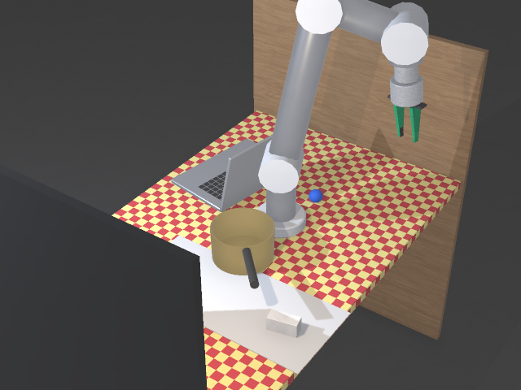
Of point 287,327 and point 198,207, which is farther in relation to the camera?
point 198,207

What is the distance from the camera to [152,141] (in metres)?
3.985

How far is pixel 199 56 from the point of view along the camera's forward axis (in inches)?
185.19

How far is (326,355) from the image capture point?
113.39 inches

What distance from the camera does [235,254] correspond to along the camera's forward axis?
2.164m

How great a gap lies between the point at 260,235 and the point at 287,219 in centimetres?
8.7

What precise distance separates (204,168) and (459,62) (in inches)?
31.88

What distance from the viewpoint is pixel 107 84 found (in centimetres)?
444.5

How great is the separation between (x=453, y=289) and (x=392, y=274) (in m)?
0.366

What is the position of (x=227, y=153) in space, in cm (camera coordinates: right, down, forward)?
(-10.3, -13.1, 266.0)

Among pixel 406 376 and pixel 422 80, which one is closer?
pixel 422 80

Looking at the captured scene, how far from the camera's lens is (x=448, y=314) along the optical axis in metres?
3.043

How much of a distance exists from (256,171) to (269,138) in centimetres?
11.4

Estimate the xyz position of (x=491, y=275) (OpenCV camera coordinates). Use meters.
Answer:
(0.872, 0.303, 3.214)

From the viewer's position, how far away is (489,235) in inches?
134.28

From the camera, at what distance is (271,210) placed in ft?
7.623

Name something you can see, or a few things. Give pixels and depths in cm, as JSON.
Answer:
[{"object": "pot", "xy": [242, 235], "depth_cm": 233.3}]

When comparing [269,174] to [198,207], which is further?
[198,207]
